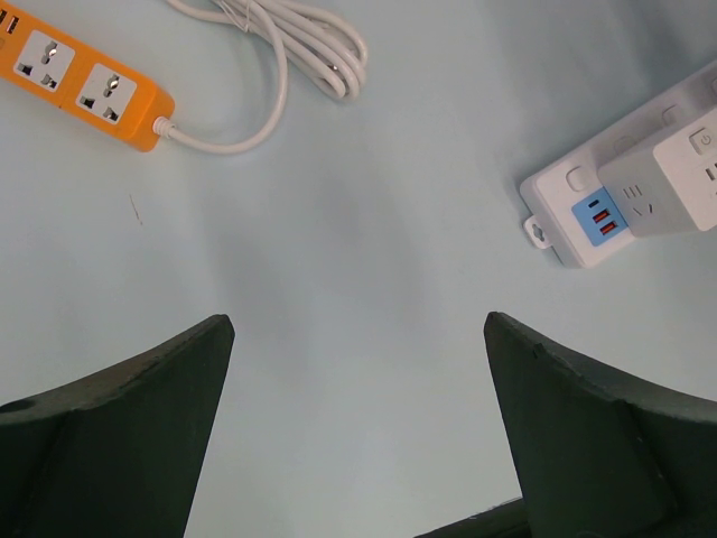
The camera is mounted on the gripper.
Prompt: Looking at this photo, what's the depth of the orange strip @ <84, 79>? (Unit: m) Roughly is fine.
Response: Around 0.31 m

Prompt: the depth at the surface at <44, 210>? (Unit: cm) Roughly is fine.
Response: Around 33 cm

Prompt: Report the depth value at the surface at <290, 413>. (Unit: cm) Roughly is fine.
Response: Around 33 cm

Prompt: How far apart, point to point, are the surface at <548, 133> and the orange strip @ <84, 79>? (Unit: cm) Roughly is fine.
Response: Around 34 cm

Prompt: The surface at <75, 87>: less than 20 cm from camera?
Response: No

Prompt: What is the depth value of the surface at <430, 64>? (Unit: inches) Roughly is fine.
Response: Around 13 in

